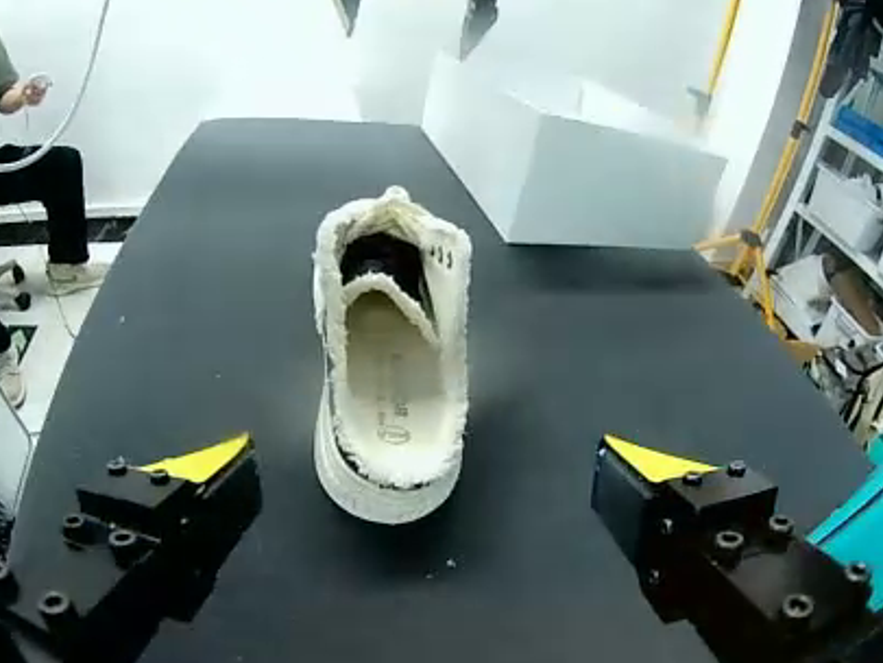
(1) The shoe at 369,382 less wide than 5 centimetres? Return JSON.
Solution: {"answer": false}
